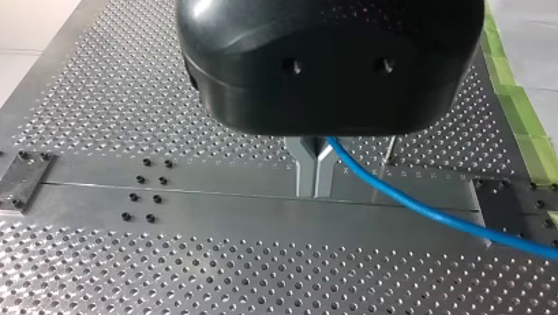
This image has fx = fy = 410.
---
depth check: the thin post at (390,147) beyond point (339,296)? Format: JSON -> {"estimate": true}
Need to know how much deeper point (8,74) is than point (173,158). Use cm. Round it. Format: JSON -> {"estimate_cm": 115}
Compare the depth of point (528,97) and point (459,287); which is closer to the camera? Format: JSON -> {"estimate": "point (459,287)"}
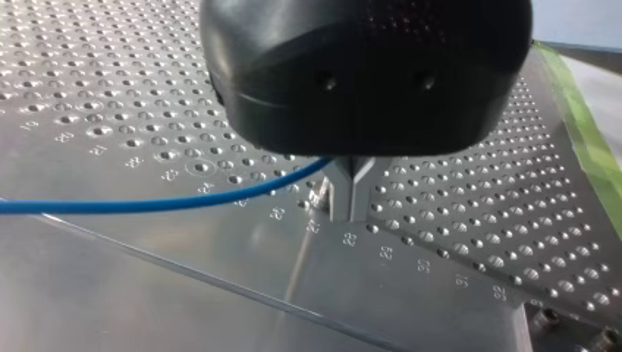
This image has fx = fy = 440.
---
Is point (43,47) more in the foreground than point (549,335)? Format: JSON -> {"estimate": false}
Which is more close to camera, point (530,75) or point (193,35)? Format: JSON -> {"estimate": "point (193,35)"}
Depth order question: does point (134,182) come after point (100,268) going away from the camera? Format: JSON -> {"estimate": true}
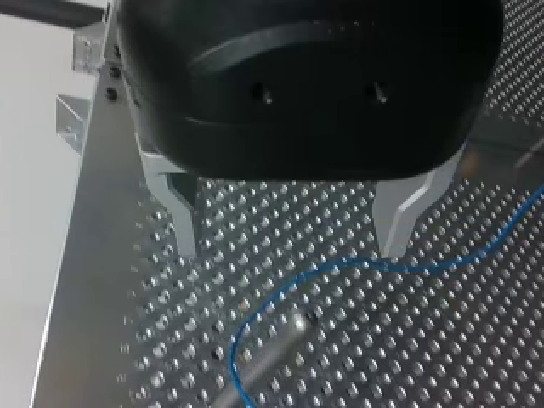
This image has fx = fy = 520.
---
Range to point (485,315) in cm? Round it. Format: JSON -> {"estimate_cm": 46}
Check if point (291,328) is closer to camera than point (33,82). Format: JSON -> {"estimate": true}
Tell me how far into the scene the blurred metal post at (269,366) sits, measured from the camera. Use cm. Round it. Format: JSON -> {"estimate_cm": 25}
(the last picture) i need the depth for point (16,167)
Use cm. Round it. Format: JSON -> {"estimate_cm": 43}
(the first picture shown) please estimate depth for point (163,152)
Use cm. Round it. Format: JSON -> {"estimate_cm": 59}
